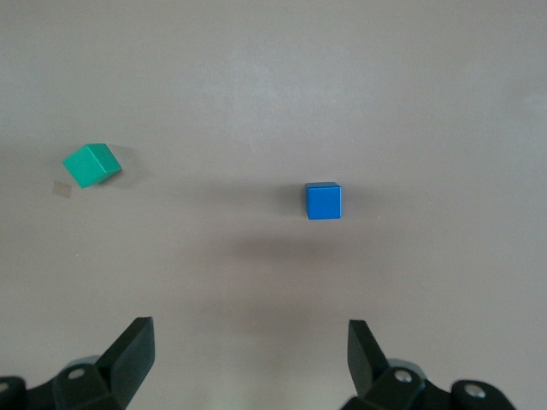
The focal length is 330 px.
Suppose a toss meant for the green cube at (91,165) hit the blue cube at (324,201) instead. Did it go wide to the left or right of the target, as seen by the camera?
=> right
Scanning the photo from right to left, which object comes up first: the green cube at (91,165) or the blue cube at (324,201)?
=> the blue cube
